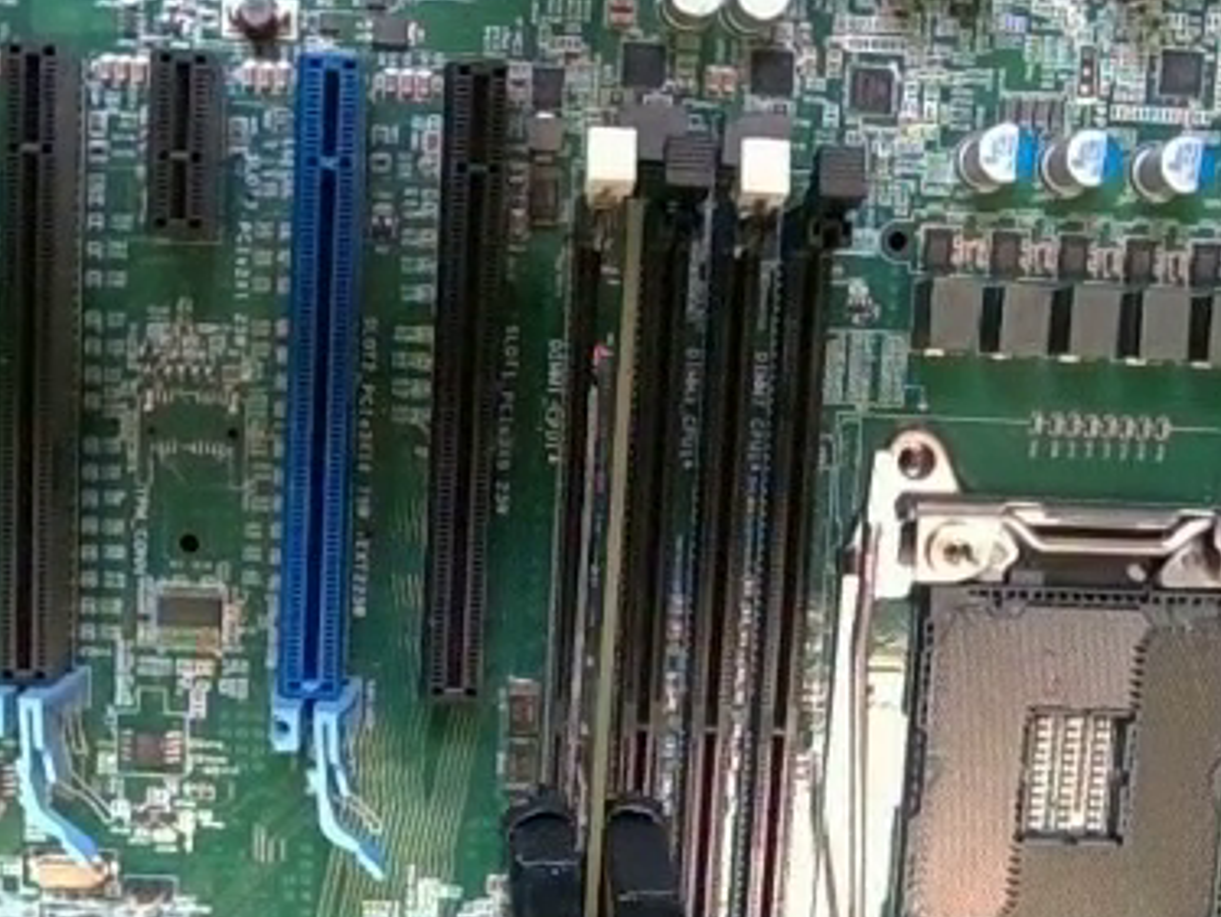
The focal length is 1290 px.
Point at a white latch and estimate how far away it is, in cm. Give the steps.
Pixel: (615, 164)
Opposite edges: (612, 125), (612, 207)
Size in pixels = 207 - 125 = 82 px
Physical size: about 1.1 cm
Depth = focal length * physical size / size in pixels = 1290 * 1.1 / 82 = 17.3 cm
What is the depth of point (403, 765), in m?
0.195
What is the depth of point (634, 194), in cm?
18.0
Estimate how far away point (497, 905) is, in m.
0.196
